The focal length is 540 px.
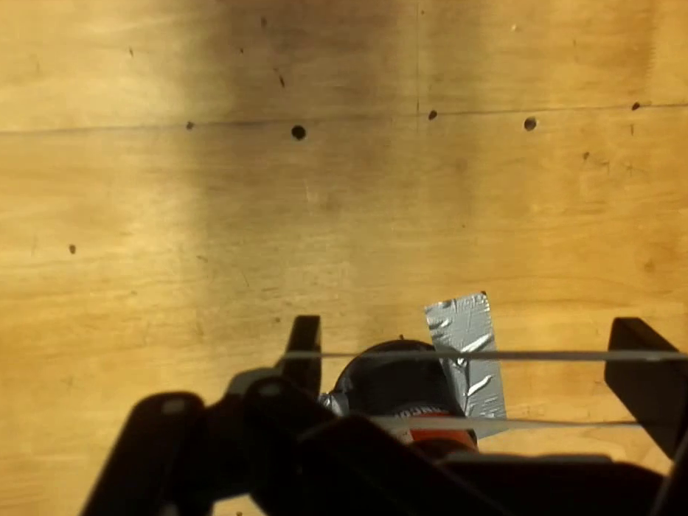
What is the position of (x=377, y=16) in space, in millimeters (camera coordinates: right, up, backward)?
(22, 152, -341)

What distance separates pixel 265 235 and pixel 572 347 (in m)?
0.256

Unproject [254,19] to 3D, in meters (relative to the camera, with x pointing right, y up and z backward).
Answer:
(-0.055, 0.146, -0.335)

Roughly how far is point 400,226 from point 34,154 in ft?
0.787

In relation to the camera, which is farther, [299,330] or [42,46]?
[42,46]

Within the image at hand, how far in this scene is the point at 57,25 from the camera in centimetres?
32.7

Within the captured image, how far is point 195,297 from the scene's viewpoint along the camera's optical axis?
1.258 feet

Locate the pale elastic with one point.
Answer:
[554, 357]

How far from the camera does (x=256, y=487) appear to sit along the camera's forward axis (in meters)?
0.117

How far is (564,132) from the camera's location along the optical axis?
0.374m

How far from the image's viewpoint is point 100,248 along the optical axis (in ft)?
1.207

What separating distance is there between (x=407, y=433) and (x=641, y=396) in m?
0.202

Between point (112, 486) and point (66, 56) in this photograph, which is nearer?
point (112, 486)

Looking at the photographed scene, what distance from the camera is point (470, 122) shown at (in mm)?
366

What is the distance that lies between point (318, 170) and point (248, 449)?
0.271m

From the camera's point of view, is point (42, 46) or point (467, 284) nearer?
point (42, 46)

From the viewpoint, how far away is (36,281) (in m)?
0.370

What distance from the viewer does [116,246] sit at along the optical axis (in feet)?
1.207
